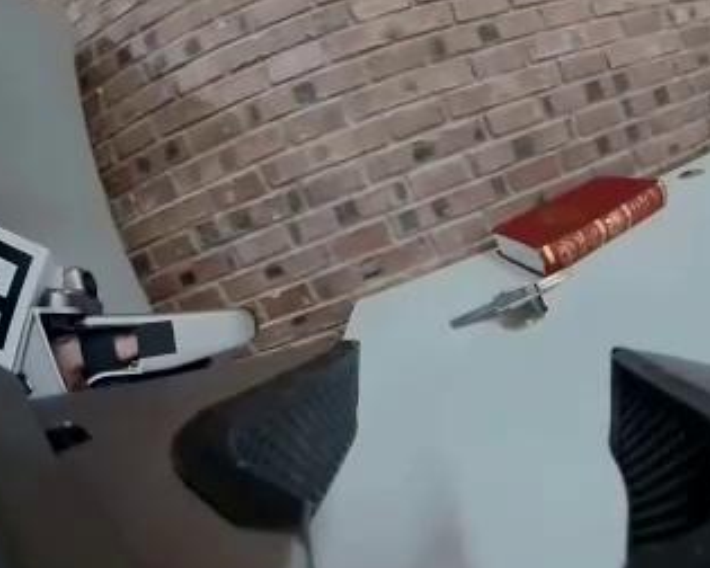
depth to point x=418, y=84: 53.1 cm.
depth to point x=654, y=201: 38.4 cm.
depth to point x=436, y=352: 41.2 cm.
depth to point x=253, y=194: 64.7 cm.
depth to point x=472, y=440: 27.4 cm.
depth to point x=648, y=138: 48.6 cm.
